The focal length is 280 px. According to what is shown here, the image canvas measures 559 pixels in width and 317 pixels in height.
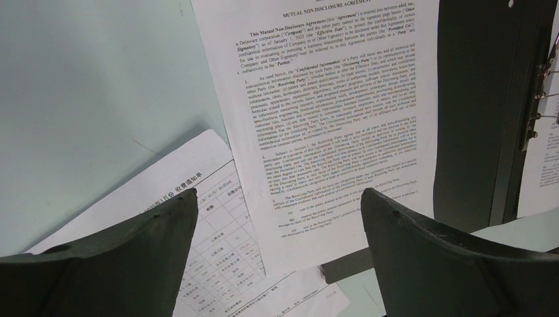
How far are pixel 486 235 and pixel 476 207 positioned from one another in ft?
0.193

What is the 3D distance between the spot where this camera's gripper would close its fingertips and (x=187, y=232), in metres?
0.048

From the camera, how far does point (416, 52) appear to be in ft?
0.860

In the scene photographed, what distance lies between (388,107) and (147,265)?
249 millimetres

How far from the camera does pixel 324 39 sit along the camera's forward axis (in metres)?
0.239

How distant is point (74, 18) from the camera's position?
0.637 ft

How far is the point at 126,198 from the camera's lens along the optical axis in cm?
24.6

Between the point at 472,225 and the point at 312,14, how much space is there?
1.086ft

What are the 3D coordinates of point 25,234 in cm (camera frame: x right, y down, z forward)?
(-21.6, 6.3, 23.7)

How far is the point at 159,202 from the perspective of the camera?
255mm

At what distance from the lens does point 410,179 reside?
31.0 centimetres

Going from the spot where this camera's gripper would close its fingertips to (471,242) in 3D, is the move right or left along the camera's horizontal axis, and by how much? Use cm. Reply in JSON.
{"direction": "right", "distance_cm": 5.5}

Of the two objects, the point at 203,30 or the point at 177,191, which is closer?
the point at 203,30

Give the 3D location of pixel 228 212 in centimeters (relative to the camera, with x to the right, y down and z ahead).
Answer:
(-5.1, 5.2, 27.5)

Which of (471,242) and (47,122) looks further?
(47,122)

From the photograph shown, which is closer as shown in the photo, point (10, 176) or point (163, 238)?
point (163, 238)

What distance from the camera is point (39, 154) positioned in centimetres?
21.9

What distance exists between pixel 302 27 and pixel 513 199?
13.93 inches

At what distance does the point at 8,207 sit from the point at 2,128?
0.216 ft

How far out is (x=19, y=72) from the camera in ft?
0.648

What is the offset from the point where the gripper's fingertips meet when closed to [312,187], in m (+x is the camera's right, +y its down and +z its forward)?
(0.033, 0.010, 0.136)

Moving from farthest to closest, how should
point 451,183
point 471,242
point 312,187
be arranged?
point 451,183, point 312,187, point 471,242

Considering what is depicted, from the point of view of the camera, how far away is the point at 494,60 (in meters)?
0.286

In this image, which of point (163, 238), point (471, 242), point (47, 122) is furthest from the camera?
point (47, 122)

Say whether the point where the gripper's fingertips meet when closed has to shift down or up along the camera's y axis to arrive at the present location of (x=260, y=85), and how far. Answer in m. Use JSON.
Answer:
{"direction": "up", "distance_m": 0.081}

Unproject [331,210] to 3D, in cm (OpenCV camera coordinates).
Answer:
(5.3, 5.4, 30.0)

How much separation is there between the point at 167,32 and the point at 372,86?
18.0 cm
